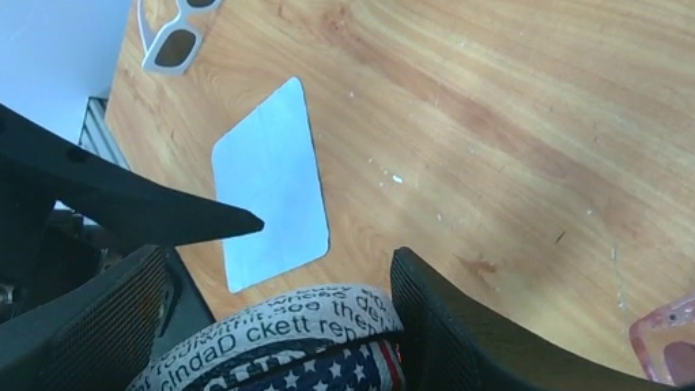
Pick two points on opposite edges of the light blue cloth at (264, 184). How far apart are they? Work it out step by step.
Real size ≈ 13.2 cm
Endpoints: (252, 112), (280, 272)
Apparent size = √((280 - 252)² + (272 - 112)²) = 162 px
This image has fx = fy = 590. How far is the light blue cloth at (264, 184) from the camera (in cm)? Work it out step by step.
Distance = focal length × real size / apparent size = 590 × 13.2 / 162 = 48.1 cm
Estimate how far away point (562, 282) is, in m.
0.257
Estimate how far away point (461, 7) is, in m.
0.311
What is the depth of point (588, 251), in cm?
24.8
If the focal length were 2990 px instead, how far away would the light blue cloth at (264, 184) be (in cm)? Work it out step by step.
Distance = focal length × real size / apparent size = 2990 × 13.2 / 162 = 243.6 cm
